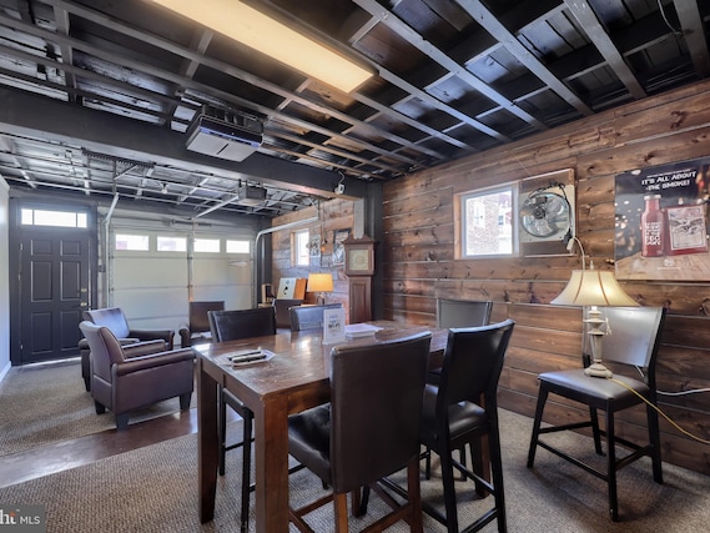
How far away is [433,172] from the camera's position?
394cm

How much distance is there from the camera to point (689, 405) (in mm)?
2261

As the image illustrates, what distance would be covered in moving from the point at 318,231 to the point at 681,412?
5.16 meters

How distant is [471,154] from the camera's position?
141 inches

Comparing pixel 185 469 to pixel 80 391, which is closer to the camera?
pixel 185 469

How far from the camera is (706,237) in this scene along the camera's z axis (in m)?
2.19

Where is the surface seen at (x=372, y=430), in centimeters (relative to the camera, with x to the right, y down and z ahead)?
(7, 63, 129)

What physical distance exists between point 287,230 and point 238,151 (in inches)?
167

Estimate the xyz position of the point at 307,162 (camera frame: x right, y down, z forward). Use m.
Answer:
(-0.56, -1.22, 3.99)

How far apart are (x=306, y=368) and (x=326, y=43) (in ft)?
5.44

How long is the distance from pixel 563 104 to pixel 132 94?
3.33m

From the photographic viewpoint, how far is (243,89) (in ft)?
8.17

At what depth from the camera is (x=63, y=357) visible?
17.6 feet

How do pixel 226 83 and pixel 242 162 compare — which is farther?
pixel 242 162

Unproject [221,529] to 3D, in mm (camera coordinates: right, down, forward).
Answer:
(-689, 1360, 1750)

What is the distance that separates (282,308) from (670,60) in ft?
16.8

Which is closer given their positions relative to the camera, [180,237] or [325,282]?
[325,282]

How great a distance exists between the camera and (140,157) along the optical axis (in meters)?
3.02

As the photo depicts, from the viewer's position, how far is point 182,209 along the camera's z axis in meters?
6.78

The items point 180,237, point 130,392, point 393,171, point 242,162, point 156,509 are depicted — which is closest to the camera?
point 156,509

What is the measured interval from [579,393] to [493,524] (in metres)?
0.91

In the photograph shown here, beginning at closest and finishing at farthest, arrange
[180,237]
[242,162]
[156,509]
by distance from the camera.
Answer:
1. [156,509]
2. [242,162]
3. [180,237]

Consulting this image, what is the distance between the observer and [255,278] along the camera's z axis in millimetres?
7722
